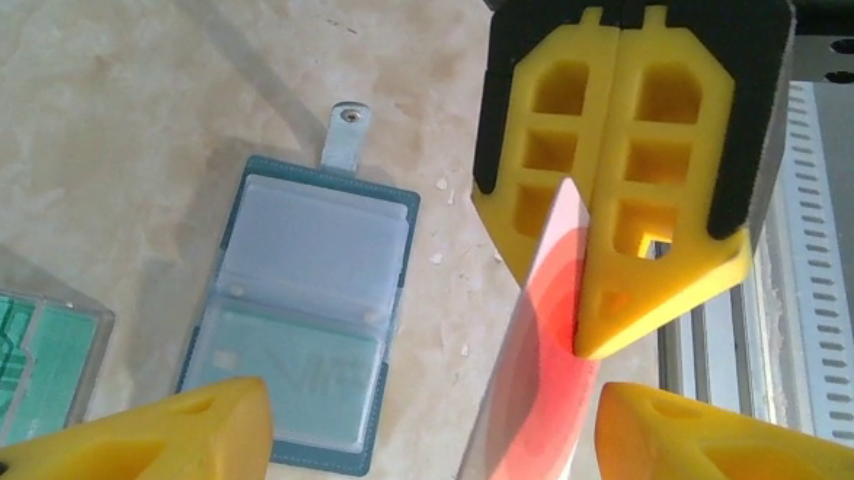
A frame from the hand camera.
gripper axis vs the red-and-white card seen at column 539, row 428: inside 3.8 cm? yep
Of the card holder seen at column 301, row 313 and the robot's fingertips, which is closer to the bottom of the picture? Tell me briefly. The robot's fingertips are nearer the bottom of the picture than the card holder seen at column 301, row 313.
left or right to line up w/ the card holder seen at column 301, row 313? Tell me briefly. Looks like left.
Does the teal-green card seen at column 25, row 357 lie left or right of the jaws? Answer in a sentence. That's left.
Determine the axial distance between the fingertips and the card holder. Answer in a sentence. That'd be 17.9 cm.
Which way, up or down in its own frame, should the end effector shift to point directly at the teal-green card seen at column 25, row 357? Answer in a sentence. Move down.
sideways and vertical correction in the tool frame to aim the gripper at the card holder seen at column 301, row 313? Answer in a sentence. The gripper should go 7.1 cm to the left and 11.6 cm down.
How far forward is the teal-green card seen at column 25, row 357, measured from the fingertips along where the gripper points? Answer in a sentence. That'd be 12.7 cm.
